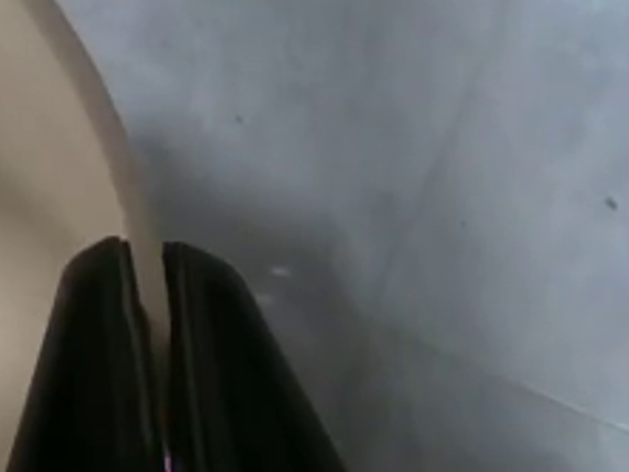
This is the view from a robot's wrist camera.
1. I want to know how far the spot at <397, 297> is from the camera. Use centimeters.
67.6 centimeters.
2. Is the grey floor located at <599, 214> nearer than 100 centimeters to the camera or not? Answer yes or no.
Yes.
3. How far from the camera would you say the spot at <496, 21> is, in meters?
0.670 meters.
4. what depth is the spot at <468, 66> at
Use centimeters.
67.2 centimeters.
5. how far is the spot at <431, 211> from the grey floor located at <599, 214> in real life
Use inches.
4.1 inches.
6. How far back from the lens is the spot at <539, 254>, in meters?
0.673 meters.
